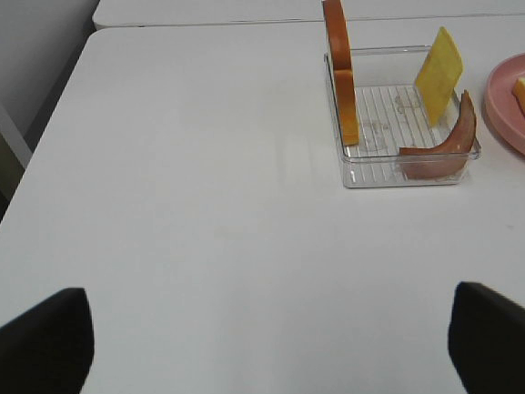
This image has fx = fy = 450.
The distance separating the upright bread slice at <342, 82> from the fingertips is 361 millimetres.
